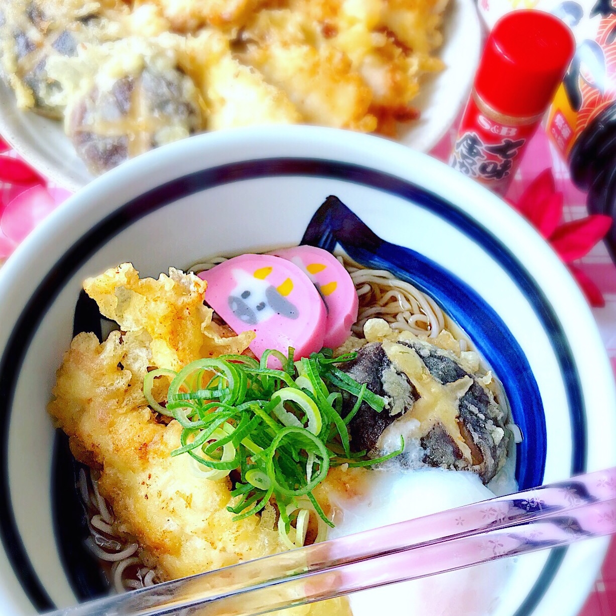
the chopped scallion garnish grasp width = 3 inches
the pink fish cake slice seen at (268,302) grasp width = 2 inches
